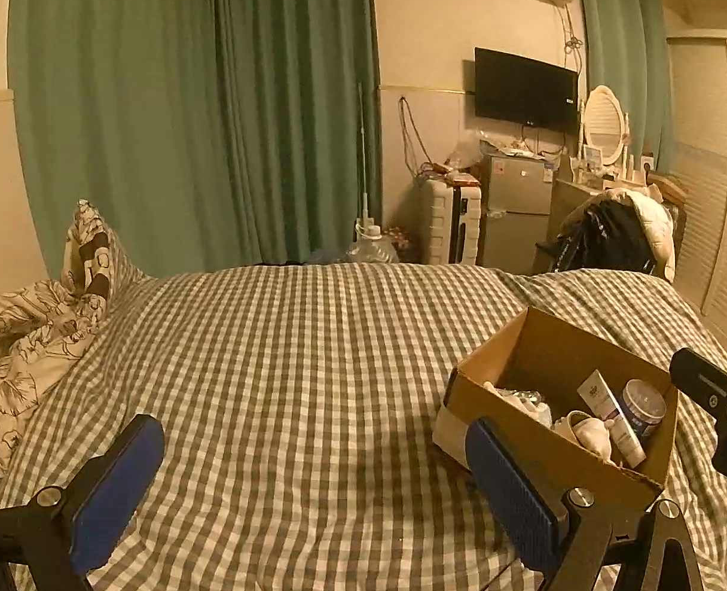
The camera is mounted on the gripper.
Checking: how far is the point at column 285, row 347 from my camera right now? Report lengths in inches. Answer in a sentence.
The distance between the lens and the point at column 285, row 347 is 19.6 in.
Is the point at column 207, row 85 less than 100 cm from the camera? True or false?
False.
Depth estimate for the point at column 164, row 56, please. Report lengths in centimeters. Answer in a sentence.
The point at column 164, row 56 appears at a camera distance of 112.6 cm.
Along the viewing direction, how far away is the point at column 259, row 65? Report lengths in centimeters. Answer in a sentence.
The point at column 259, row 65 lies at roughly 183.8 cm from the camera.
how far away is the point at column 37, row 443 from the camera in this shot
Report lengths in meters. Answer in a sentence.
The point at column 37, row 443 is at a depth of 0.290 m.
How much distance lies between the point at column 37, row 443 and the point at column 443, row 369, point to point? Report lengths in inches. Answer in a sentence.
The estimated distance from the point at column 443, row 369 to the point at column 37, row 443 is 21.1 in.
